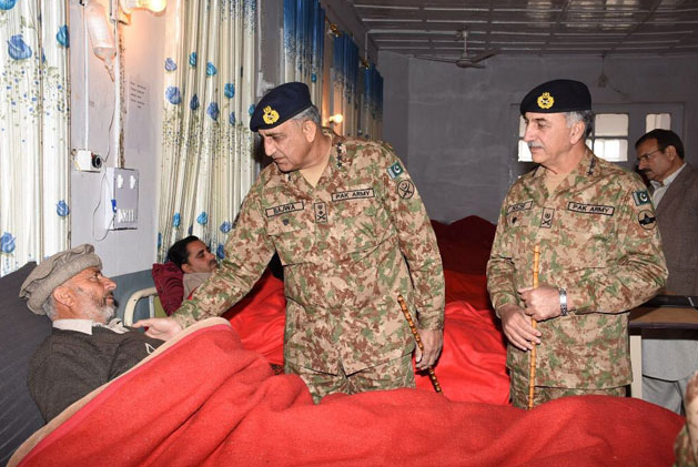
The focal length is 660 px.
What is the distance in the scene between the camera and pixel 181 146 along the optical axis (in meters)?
3.20

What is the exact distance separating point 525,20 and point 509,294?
236 inches

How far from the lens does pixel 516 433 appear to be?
162cm

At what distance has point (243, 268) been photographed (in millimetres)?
2447

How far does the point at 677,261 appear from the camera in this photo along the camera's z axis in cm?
405

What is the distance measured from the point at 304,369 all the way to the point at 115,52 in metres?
1.46

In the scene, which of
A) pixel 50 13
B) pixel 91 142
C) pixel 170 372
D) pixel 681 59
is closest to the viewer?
pixel 170 372

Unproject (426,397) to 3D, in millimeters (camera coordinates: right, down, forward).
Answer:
(213, 450, 1815)

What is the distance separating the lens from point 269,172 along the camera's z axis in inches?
97.5

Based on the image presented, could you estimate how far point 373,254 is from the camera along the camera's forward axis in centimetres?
237

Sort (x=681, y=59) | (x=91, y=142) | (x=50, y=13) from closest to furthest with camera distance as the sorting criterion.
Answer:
(x=50, y=13) → (x=91, y=142) → (x=681, y=59)

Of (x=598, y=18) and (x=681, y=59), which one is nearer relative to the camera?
(x=598, y=18)

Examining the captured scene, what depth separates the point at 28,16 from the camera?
1942mm

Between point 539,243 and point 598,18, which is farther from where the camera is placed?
point 598,18

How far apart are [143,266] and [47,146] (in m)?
1.05

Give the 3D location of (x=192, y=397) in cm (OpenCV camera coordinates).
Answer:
(-39, 41, 165)

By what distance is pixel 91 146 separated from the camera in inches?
99.7

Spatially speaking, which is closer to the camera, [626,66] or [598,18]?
[598,18]

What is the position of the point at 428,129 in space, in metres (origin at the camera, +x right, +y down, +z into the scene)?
(1.17, -1.53, 9.69)

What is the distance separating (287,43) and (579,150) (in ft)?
9.12

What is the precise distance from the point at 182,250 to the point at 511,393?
173cm

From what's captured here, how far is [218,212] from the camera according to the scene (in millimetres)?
3676

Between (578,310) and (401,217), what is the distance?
676mm
